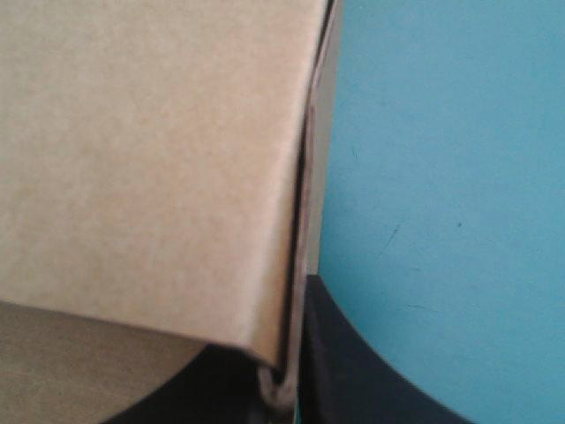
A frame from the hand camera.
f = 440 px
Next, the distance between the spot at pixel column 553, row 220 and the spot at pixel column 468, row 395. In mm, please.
113 millimetres
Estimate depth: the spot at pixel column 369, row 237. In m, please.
0.268 metres
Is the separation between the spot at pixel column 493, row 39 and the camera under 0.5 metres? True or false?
true
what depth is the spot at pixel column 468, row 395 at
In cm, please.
24.9 centimetres
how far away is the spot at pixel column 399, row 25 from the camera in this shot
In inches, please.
11.4 inches
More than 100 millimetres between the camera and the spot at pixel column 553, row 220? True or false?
true
